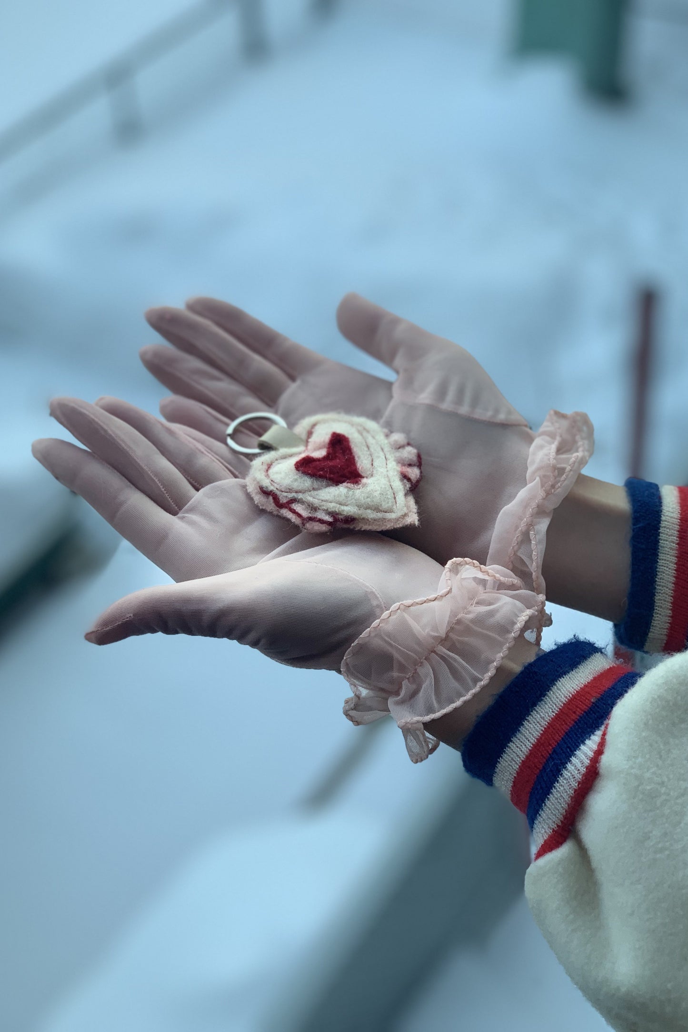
Would a ruler show the red felt heart near column 332, row 462 as wider than 1 cm? Return a boolean.

True

Estimate how far from the lens the red felt heart near column 332, row 462 is.

63.8 cm

Which one's nearer, the knit sweater cuff near column 549, row 736 or the felt heart keychain?

The knit sweater cuff

please estimate depth for the pale pink glove near column 222, row 544

61.1 cm

Length of the metal split ring?

3.6 cm

Guess the length of the knit sweater cuff near column 549, row 736.

8.4 cm

